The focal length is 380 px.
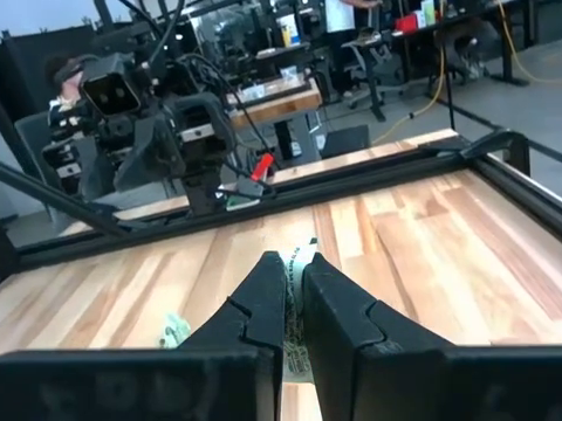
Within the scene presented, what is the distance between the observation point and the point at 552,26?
4.16 meters

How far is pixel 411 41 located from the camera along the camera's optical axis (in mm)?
3929

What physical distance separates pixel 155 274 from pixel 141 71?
9.66 inches

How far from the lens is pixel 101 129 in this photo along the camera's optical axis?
1.182 feet

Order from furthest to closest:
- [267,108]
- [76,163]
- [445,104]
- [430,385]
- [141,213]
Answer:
[445,104] > [267,108] > [141,213] > [76,163] > [430,385]

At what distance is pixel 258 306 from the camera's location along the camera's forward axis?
0.235ft

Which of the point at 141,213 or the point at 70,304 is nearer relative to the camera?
the point at 70,304

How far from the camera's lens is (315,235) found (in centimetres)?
44.7

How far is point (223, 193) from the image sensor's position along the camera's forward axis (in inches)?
21.90

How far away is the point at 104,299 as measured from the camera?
0.45 meters

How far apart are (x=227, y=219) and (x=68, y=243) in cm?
29.3

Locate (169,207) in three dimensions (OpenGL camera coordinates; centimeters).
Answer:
(-18.9, 0.5, -63.4)

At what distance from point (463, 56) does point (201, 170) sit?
4124 mm

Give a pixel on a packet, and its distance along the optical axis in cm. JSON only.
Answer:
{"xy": [300, 260], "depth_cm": 10.0}

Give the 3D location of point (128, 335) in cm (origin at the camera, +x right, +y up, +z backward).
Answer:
(-15.1, -12.3, -36.8)

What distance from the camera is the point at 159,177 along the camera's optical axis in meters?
0.34

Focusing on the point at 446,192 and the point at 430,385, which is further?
the point at 446,192

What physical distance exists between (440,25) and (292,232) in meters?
3.73
